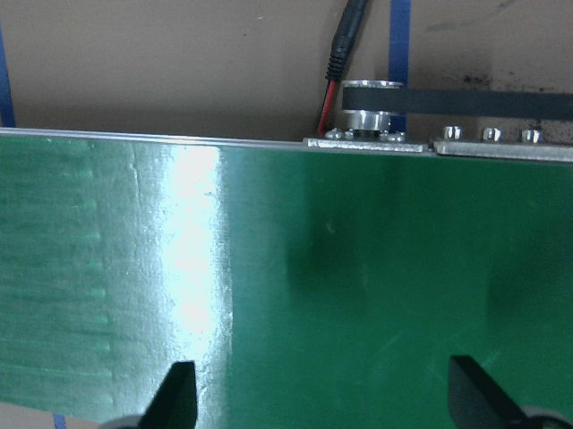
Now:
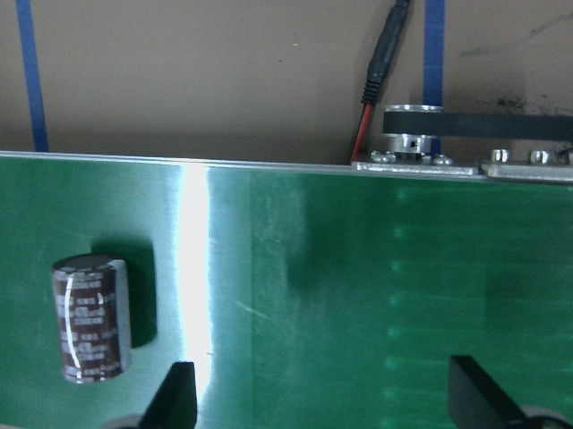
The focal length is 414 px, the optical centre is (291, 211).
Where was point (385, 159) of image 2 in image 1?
[337, 136]
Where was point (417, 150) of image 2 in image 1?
[375, 127]
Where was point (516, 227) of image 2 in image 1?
[466, 205]
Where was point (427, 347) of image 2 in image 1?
[380, 323]
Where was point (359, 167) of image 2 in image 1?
[310, 144]
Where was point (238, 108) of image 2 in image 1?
[203, 83]
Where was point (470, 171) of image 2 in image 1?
[420, 148]
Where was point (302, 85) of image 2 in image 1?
[267, 60]
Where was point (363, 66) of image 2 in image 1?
[328, 41]
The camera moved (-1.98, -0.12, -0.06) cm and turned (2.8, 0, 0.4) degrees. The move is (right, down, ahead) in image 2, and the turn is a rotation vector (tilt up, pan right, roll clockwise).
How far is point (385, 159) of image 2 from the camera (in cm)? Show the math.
Match in image 1: (337, 136)
Lens distortion: small
With the camera's turn undone = (337, 136) rotated by (-2.8, 0, -0.4) degrees = (336, 156)
Disparity in x = 336 - 385 = -49 px
Pixels from centre = 336 - 291 = 45 px
Depth = (focal length * move right - pixels from centre * move ahead) / disparity = (414 * (-1.98) - 45 * (-0.06)) / (-49) = (-819.72 - (-2.7)) / (-49) = -817.02 / (-49) = 16.7 cm
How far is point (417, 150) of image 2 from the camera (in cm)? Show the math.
Match in image 1: (375, 127)
Lens distortion: small
With the camera's turn undone = (375, 127) rotated by (-2.8, 0, -0.4) degrees = (374, 147)
Disparity in x = 374 - 417 = -43 px
Pixels from centre = 374 - 291 = 83 px
Depth = (focal length * move right - pixels from centre * move ahead) / disparity = (414 * (-1.98) - 83 * (-0.06)) / (-43) = (-819.72 - (-4.98)) / (-43) = -814.74 / (-43) = 18.9 cm
